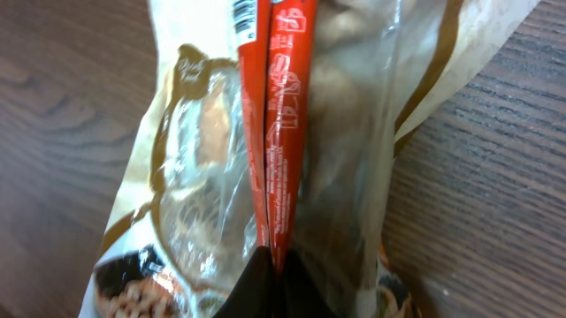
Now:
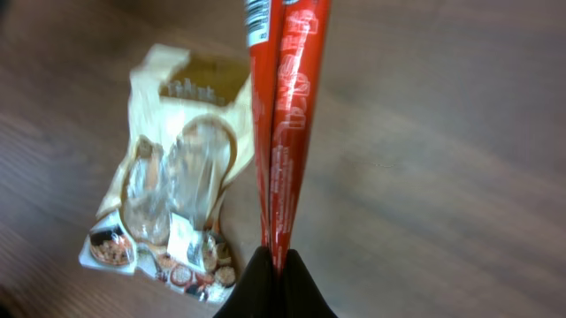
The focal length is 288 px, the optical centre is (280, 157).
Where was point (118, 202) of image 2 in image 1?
[149, 199]
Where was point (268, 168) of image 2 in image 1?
moved
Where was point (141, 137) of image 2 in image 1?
[185, 51]
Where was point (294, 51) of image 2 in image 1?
moved
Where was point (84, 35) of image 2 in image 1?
out of view
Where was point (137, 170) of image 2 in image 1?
[181, 125]
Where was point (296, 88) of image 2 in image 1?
moved
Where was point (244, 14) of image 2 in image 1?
out of view
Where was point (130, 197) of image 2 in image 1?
[172, 187]
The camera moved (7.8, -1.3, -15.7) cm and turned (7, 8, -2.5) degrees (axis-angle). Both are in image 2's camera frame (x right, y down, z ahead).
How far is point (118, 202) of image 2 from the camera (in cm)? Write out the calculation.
In image 1: (149, 199)
Lens distortion: small
With the camera's turn undone = (149, 199) rotated by (-7, -8, 2.5) degrees = (90, 233)
Shift in y = 233 − 202 = 31 px
Pixels from centre = 233 − 157 = 76 px
Depth = (focal length × move down − pixels from centre × move ahead) / shift = (288 × (-1.3) − 76 × (-15.7)) / 31 = (-374.4 − (-1193.2)) / 31 = 818.8 / 31 = 26.4 cm
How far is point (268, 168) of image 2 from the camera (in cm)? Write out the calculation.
In image 1: it moved, so can't triangulate
Depth by eye ≈ 8.4 cm
